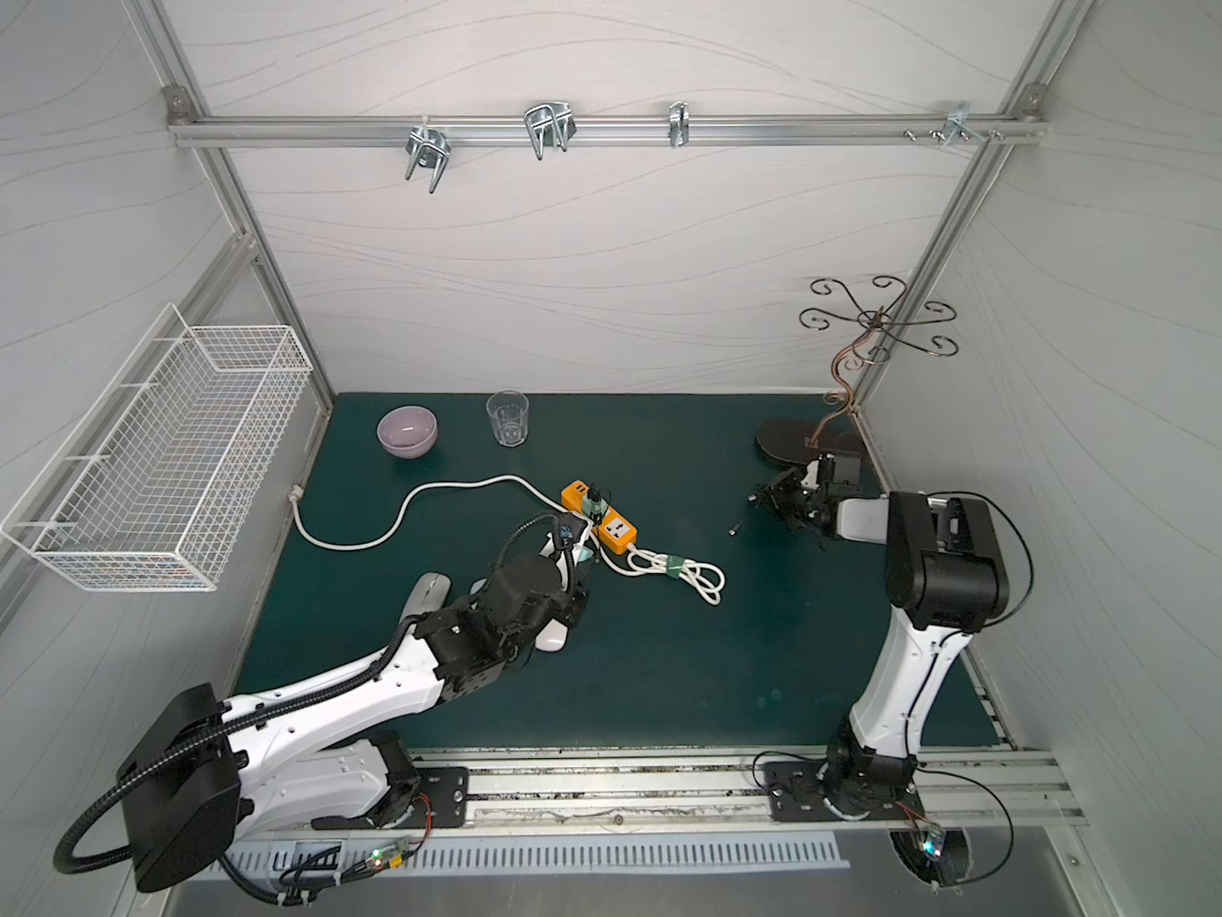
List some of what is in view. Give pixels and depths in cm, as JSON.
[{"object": "short black usb cable", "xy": [735, 532], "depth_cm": 101.8}, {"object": "pink bowl", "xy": [407, 432], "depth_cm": 113.0}, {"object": "clear glass cup", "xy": [508, 410], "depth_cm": 115.9}, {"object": "brown metal jewelry stand", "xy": [819, 446], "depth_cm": 113.9}]
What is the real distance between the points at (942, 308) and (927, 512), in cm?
50.1
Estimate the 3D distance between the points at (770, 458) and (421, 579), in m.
0.71
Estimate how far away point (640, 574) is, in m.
0.96
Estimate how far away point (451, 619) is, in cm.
59.1
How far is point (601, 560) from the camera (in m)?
0.98
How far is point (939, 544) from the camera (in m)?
0.61
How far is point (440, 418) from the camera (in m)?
1.12
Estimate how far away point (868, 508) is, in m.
0.71
